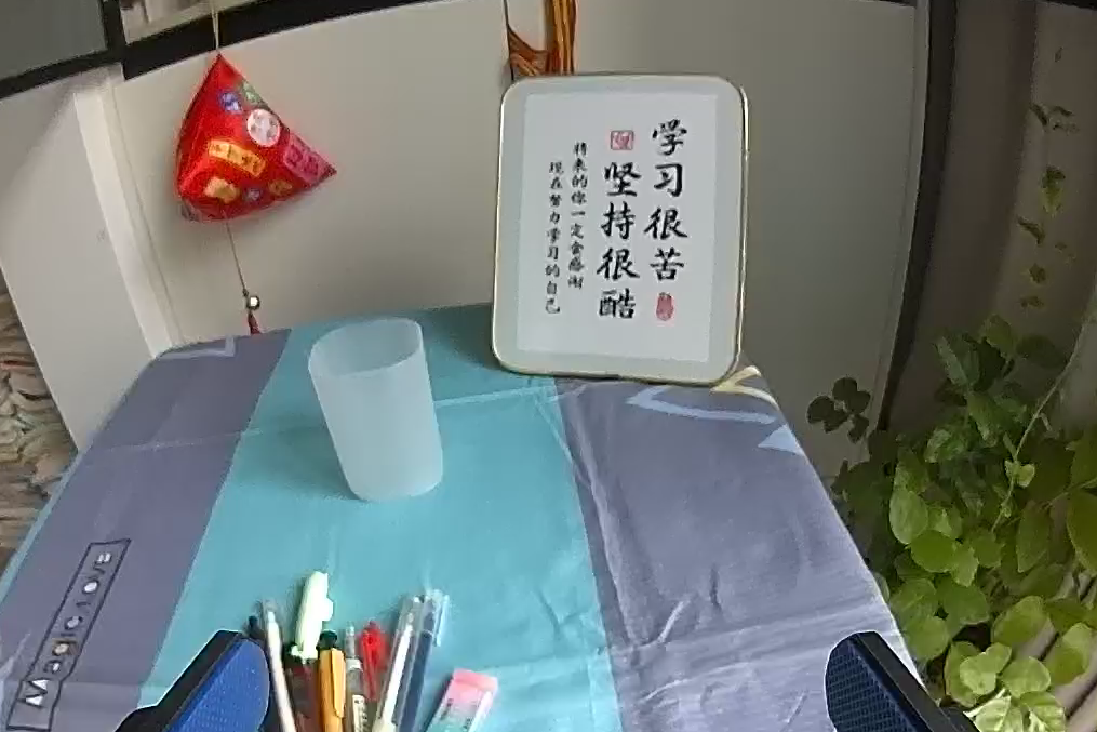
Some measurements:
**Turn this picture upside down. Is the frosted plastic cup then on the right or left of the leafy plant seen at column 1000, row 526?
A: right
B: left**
A: right

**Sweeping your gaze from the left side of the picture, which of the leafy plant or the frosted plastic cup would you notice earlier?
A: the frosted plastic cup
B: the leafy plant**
A: the frosted plastic cup

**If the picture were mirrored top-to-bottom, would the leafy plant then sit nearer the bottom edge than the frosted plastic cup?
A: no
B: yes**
A: no

